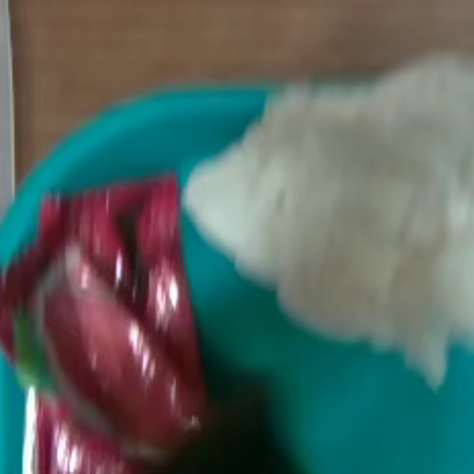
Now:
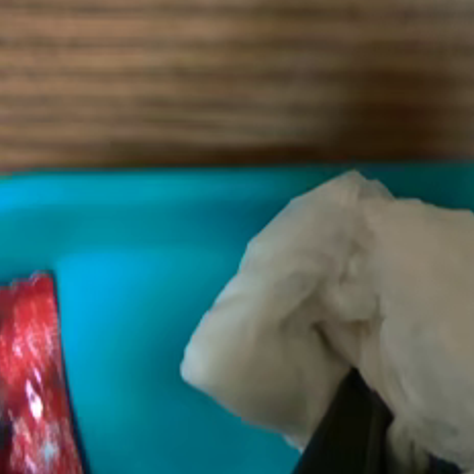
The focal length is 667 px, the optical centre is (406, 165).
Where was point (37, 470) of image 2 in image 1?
[164, 311]
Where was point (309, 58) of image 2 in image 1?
[360, 30]
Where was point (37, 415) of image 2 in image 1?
[167, 274]
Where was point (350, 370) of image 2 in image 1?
moved
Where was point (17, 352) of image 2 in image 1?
[155, 229]
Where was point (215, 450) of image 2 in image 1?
hidden
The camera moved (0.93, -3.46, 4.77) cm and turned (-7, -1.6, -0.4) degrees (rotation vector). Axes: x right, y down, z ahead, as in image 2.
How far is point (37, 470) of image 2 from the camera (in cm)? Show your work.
Match in image 1: (164, 311)
Lens distortion: small
Without the rotation = (164, 311) rotated by (7, 1.6, 0.4) degrees = (188, 225)
Disparity in y = 225 − 470 = -245 px
Pixels from centre = 225 − 165 = 60 px
Depth = (focal length × move down − pixels from centre × move ahead) ÷ disparity = (667 × (-3.46) − 60 × 4.77) ÷ (-245) = (-2307.82 − 286.2) ÷ (-245) = -2594.02 ÷ (-245) = 10.6 cm
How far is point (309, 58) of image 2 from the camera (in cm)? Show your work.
Match in image 1: (360, 30)
Lens distortion: small
Without the rotation = (360, 30) rotated by (7, 1.6, 0.4) degrees = (379, -57)
Disparity in y = -57 − 58 = -115 px
Pixels from centre = -57 − 165 = -222 px
Depth = (focal length × move down − pixels from centre × move ahead) ÷ disparity = (667 × (-3.46) − (-222) × 4.77) ÷ (-115) = (-2307.82 − (-1058.94)) ÷ (-115) = -1248.88 ÷ (-115) = 10.9 cm
